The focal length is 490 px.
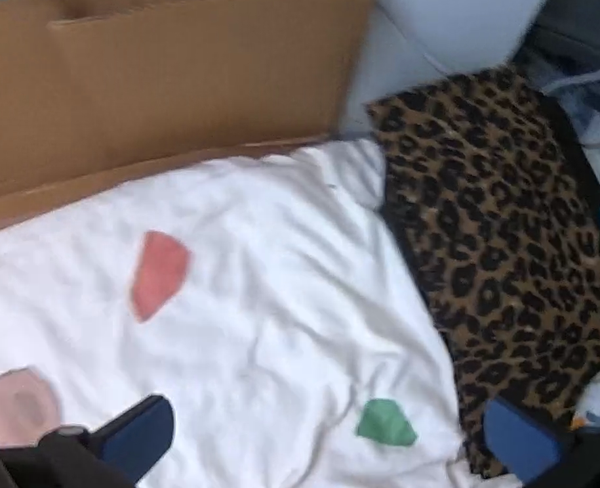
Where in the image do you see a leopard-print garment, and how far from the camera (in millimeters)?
(504, 249), 362 millimeters

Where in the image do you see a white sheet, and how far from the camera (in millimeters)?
(216, 295), 415 millimeters

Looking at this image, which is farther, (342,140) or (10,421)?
(342,140)

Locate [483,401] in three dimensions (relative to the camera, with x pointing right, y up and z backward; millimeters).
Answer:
(149, -127, -355)

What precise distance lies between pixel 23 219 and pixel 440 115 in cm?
43.4

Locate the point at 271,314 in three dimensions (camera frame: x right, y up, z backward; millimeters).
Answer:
(-25, -61, -410)

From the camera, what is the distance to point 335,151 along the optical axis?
0.47m

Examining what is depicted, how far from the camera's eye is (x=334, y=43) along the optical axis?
1.171 feet

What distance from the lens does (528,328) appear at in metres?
0.35

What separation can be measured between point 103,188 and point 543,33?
62.3 centimetres

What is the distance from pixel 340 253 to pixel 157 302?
0.554ft

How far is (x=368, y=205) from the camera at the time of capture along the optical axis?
0.45 meters

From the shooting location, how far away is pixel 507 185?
1.263 ft

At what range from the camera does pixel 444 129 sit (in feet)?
1.37

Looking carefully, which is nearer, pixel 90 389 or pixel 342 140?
pixel 90 389

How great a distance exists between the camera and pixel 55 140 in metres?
0.41

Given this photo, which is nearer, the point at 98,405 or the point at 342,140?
the point at 98,405

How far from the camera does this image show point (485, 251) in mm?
361

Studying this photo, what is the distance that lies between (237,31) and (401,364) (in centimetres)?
29.5
